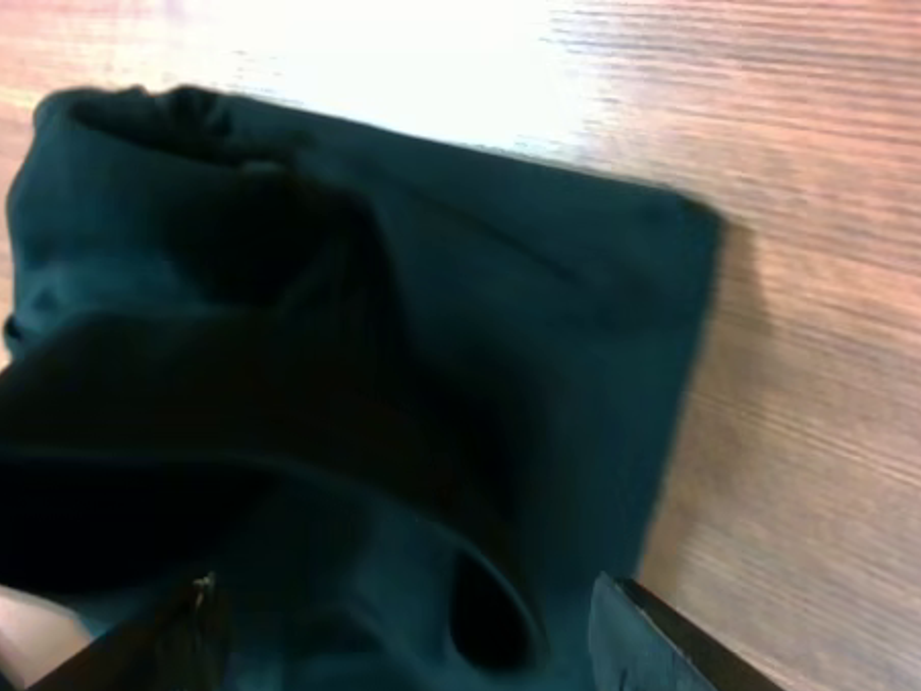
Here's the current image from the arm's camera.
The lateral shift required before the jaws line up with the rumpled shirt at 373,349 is 1.1 cm to the left.
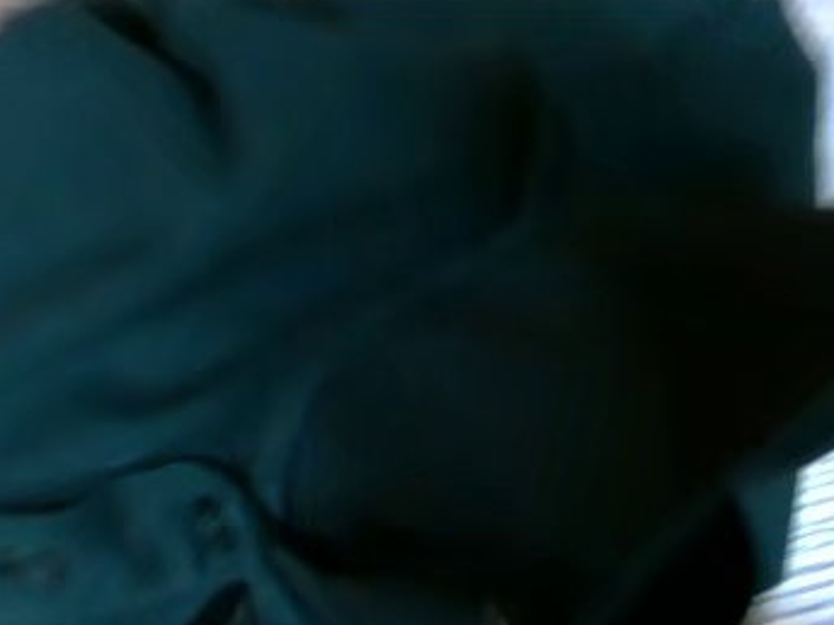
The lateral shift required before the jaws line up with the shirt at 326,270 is 1.3 cm to the left.
